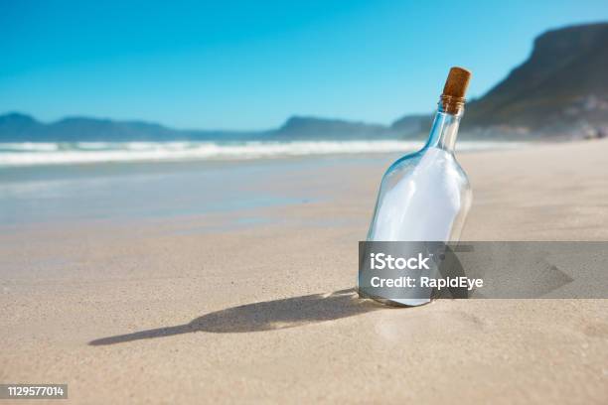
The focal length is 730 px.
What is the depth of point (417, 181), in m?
0.739
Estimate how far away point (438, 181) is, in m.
0.739
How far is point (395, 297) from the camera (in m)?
0.739
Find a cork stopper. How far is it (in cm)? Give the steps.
Location: (455, 89)
Edges: (449, 112), (461, 67)
Span in pixels = √((461 − 449)² + (112 − 67)²) = 47 px
True span ≈ 4.6 cm
Distance = focal length × true span / span in pixels = 730 × 4.6 / 47 = 71.4 cm
